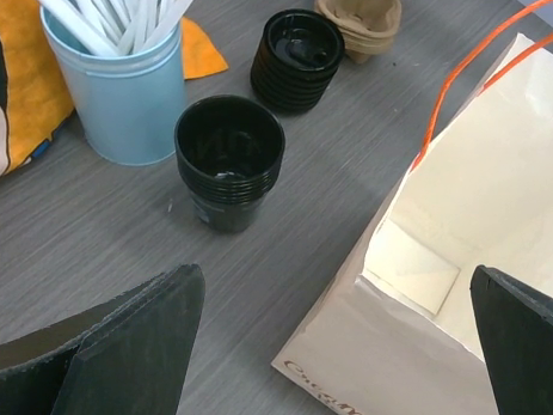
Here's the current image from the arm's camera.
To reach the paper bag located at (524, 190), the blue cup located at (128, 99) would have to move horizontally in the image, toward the right.
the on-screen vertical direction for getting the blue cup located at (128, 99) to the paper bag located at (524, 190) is down
